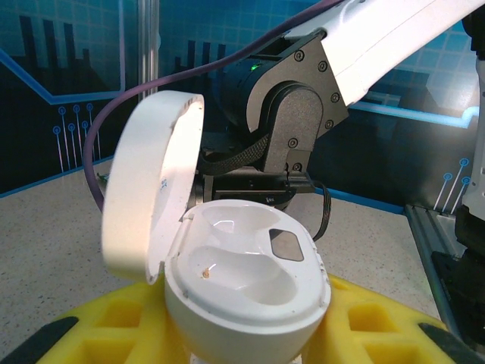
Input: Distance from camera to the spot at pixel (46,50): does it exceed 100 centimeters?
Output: No.
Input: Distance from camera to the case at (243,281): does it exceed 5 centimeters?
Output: Yes.
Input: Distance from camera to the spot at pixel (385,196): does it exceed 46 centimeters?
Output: Yes.
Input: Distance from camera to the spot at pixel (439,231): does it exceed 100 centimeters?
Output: No.
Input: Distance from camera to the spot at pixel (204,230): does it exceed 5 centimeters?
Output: Yes.
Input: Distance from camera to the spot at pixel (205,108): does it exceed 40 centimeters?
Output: Yes.
